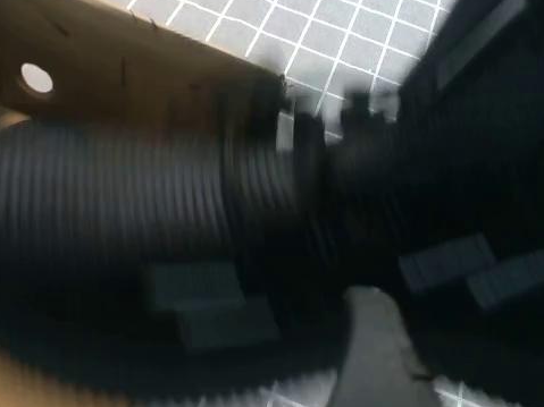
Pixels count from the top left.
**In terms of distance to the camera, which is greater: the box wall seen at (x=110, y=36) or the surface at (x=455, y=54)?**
box wall seen at (x=110, y=36)

